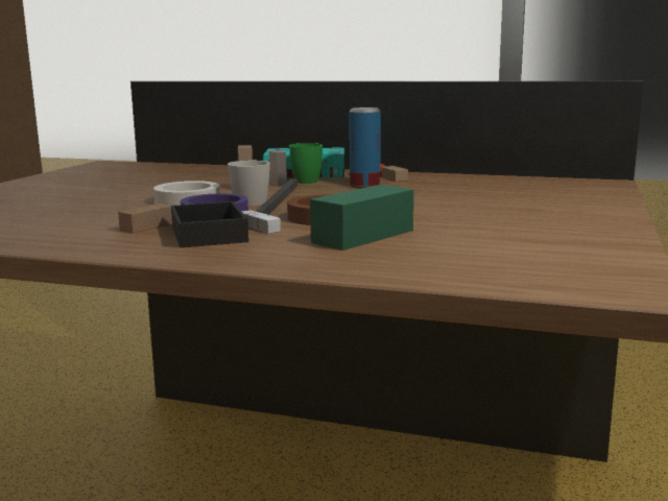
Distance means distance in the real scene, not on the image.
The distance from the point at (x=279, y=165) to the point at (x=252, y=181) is 17.6cm.
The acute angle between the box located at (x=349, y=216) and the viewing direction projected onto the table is 44 deg.
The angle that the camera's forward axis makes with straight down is 75 deg.
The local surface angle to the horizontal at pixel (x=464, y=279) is 0 deg.
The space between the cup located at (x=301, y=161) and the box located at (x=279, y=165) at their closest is 1.9cm.
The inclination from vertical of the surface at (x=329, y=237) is 0 deg.
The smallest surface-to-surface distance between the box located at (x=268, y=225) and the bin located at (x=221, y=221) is 0.5cm.
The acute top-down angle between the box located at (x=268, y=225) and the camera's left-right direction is 51 deg.
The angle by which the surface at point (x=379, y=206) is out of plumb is 0 deg.
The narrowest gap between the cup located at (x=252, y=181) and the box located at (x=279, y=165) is 11.3cm.
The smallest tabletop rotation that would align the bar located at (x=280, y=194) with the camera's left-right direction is 83 deg.
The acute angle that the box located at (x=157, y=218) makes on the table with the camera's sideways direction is 52 deg.
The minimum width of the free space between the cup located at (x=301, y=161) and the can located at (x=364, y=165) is 6.1cm.
